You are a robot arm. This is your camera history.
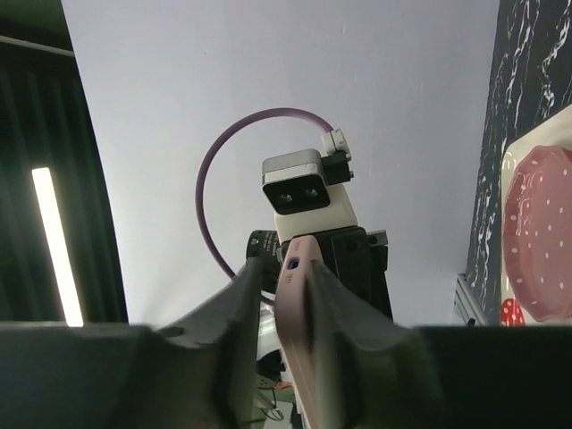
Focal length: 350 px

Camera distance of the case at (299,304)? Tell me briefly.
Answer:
Its depth is about 129 mm.
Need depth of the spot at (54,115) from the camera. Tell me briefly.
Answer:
Maybe 2019 mm.
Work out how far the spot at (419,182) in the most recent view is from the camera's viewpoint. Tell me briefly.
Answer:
Its depth is about 761 mm.
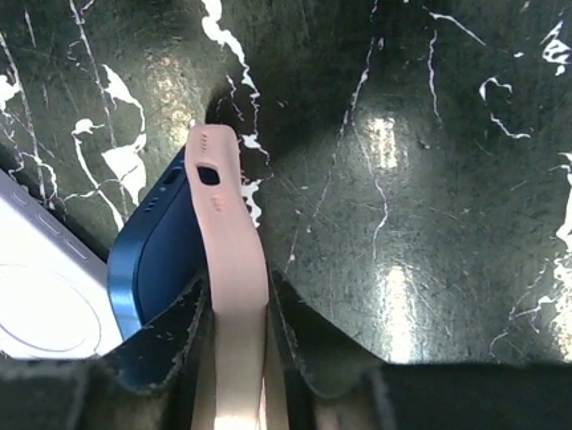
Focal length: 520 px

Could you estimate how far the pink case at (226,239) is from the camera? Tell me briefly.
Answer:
Around 108 mm.
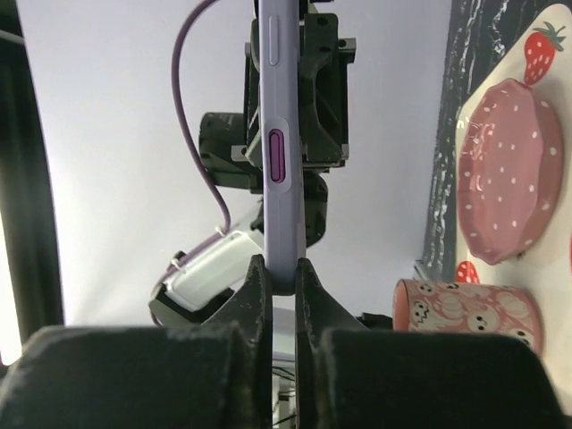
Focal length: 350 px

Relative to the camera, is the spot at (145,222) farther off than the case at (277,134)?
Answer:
yes
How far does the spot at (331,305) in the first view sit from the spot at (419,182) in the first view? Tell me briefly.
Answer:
About 730 mm, straight-line.
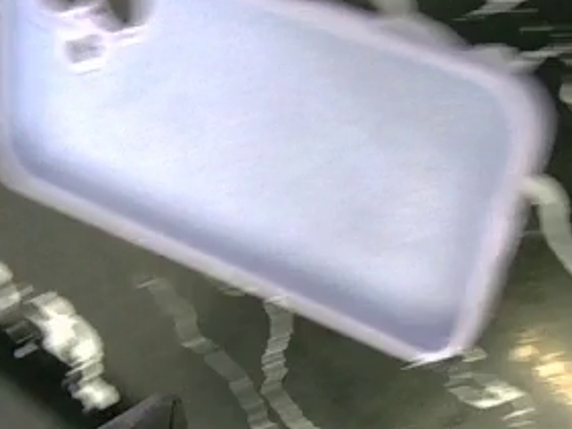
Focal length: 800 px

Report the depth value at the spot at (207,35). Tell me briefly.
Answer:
It's about 217 mm away.
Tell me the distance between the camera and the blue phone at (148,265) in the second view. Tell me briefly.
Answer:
Around 114 mm.
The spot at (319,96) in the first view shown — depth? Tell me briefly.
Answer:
Roughly 750 mm from the viewpoint.
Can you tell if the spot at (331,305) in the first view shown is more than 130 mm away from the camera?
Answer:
no
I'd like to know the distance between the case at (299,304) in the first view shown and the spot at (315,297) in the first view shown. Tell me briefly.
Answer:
approx 34 mm
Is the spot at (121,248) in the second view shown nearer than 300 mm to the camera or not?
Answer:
yes
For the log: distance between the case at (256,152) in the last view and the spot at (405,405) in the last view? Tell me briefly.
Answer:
approx 81 mm
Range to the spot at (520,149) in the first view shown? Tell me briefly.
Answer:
Close to 464 mm.
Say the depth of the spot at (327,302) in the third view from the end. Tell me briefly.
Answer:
Somewhere near 205 mm.
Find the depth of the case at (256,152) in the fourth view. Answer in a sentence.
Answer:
The camera is 220 mm from the case at (256,152) in the fourth view.
